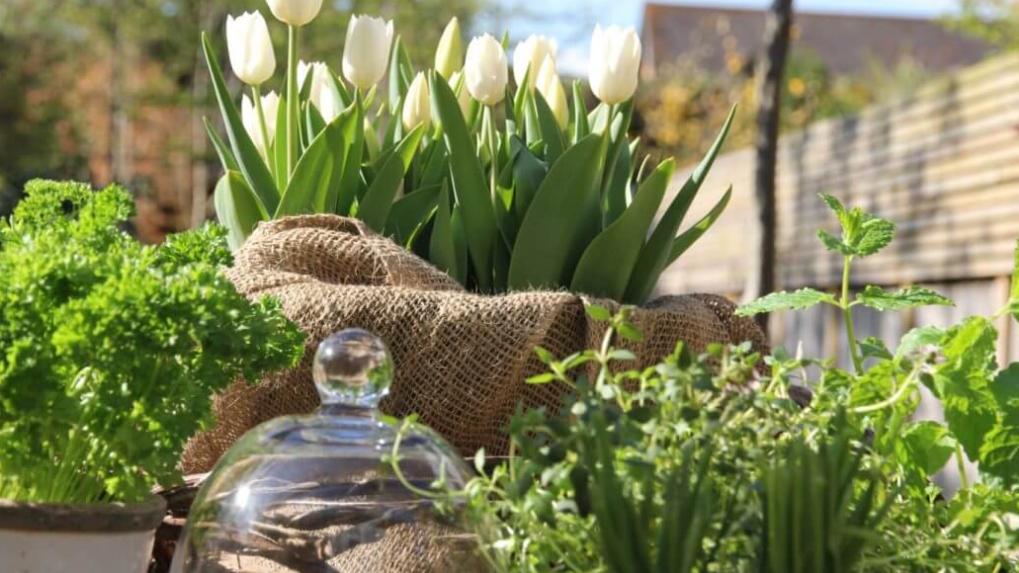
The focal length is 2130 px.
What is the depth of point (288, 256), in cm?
124.9
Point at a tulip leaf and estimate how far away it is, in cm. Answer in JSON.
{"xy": [467, 181], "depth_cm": 129.6}
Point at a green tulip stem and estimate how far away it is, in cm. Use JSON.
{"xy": [291, 106], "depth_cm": 136.8}
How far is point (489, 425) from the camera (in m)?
1.221
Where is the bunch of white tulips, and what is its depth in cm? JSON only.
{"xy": [450, 148], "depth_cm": 129.2}
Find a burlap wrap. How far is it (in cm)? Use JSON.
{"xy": [428, 333], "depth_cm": 119.3}
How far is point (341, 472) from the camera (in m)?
1.068
